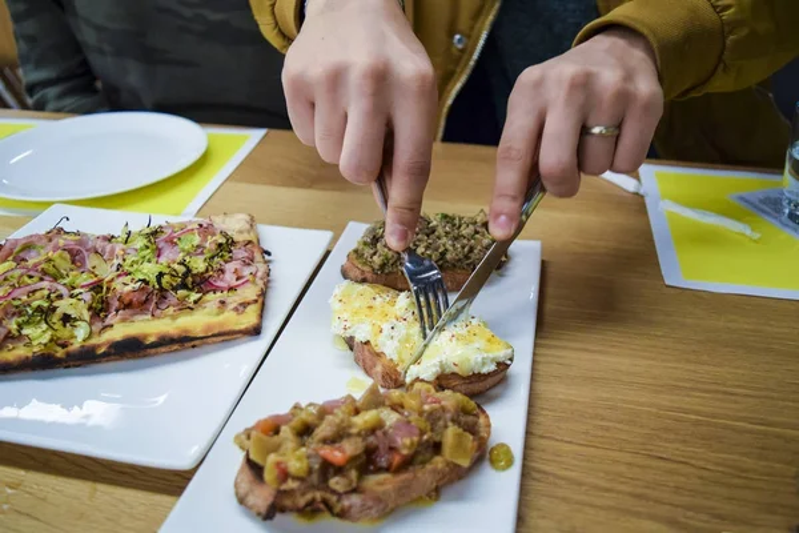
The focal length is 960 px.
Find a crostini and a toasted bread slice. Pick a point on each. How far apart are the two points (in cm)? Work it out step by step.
Crostini: at (360, 453), depth ≈ 39.9 cm
Toasted bread slice: at (365, 493), depth ≈ 39.3 cm
Difference across the image ≈ 1.5 cm
Depth difference = 39.9 - 39.3 = 0.6 cm
Straight-line distance = √(difference across the image² + depth difference²) = √(1.5² + 0.6²) = 1.6 cm
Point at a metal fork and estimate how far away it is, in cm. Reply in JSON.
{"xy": [420, 276], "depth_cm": 50.9}
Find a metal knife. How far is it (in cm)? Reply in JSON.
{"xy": [481, 273], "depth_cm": 49.4}
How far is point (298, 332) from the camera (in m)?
0.50
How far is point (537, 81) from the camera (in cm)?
47.8
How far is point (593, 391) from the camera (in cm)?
46.9
